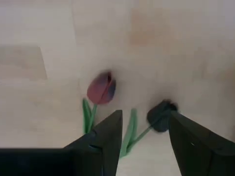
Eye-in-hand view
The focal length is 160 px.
Measure the width of the dark red tulip at column 101, row 88 from the image. Roughly 41 millimeters
From the dark red tulip at column 101, row 88, how far is the near-black tulip at column 159, row 116? Roughly 83 millimeters
How far is the dark red tulip at column 101, row 88 from where the picture was taken? Roughly 192 millimeters
